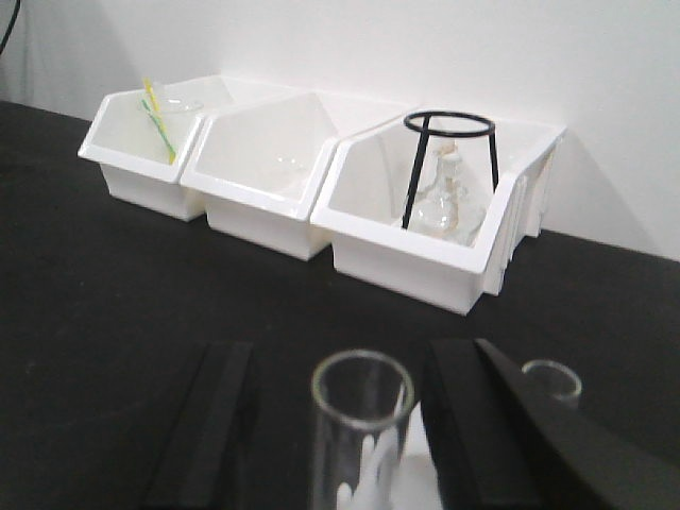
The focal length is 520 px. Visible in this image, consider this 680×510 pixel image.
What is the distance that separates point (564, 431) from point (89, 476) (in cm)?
6.7

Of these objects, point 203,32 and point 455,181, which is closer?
point 455,181

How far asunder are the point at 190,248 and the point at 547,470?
1.579 feet

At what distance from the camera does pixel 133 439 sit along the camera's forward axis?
0.080 m

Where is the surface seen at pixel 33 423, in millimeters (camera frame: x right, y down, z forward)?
(-182, 111, 315)

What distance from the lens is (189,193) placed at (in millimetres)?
563

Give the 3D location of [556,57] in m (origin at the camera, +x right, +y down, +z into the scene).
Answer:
(0.214, -0.178, 0.525)

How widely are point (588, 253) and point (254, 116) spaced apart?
380 mm

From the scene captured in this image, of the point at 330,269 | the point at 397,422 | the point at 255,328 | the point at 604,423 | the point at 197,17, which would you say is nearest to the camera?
the point at 397,422

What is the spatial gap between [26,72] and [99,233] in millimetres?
652

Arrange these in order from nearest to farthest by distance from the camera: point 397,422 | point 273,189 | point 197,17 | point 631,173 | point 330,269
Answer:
point 397,422 < point 330,269 < point 631,173 < point 273,189 < point 197,17

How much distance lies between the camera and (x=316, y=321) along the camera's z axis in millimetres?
415

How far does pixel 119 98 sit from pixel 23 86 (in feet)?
1.817

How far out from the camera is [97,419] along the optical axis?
12.58 inches

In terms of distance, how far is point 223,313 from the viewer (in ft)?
1.372

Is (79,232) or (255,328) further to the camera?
(79,232)

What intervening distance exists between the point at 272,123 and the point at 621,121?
1.196ft

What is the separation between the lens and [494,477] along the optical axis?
0.077 meters

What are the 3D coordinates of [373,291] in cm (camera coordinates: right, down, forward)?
(2.9, 4.7, 45.6)

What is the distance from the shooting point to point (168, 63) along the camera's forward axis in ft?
2.652

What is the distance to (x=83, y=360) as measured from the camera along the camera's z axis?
366mm

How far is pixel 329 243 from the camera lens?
52.6cm

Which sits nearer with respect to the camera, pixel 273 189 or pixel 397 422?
pixel 397 422
